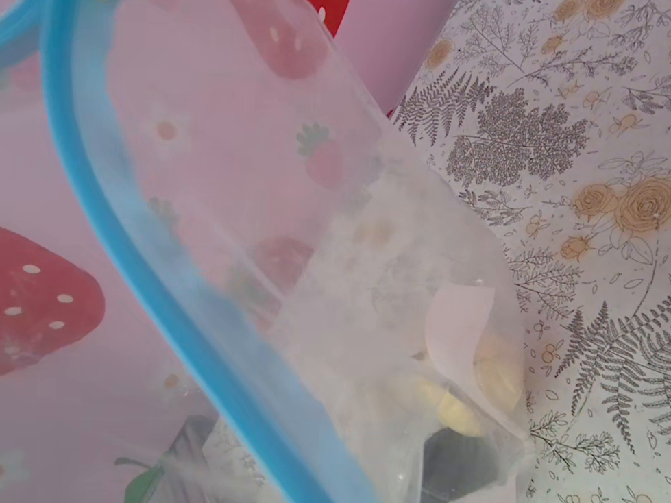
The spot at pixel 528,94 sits 0.45 meters from the camera.
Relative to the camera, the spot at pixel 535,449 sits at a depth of 0.30 meters.
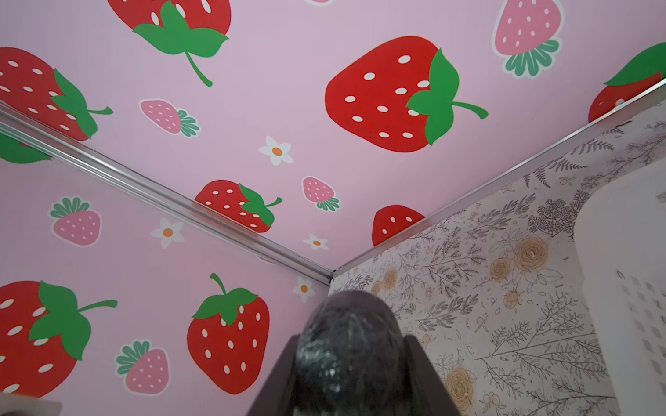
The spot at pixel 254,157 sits 0.56 meters from the camera.
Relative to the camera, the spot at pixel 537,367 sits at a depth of 0.29 meters.
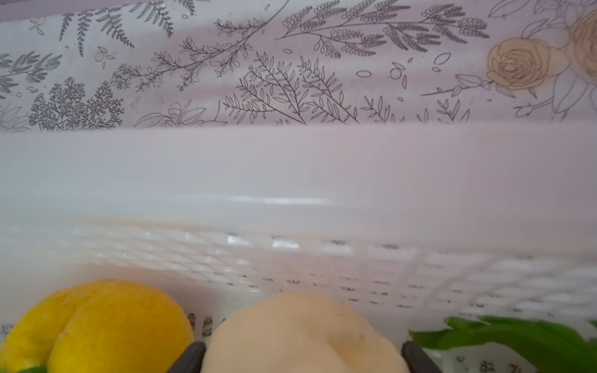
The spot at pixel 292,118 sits 0.16 meters from the camera.
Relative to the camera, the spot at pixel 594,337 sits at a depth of 0.08 meters.
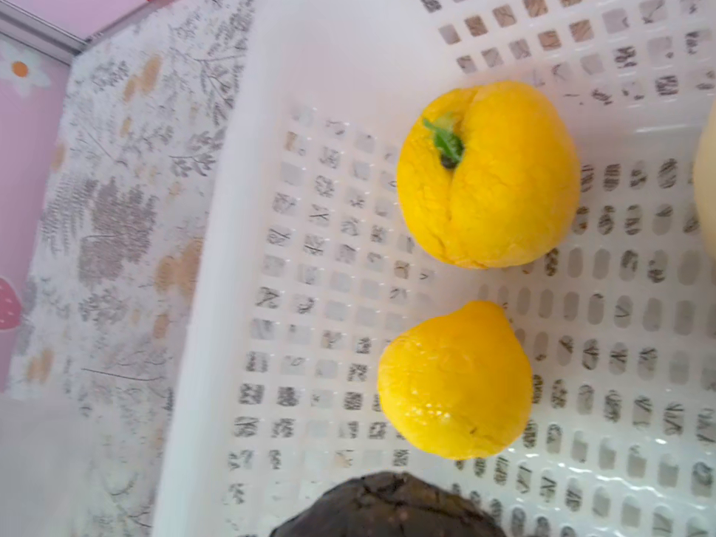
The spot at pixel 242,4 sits 0.41 meters from the camera.
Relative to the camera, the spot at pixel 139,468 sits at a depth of 0.39 meters.
